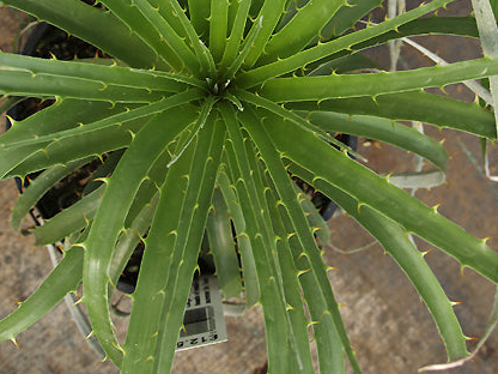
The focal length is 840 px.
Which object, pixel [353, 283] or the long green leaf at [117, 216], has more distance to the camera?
pixel [353, 283]

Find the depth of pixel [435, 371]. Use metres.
0.846

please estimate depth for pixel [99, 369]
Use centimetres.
82.0

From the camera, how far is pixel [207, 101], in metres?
0.502

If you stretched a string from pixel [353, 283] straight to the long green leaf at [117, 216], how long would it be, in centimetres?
42.9

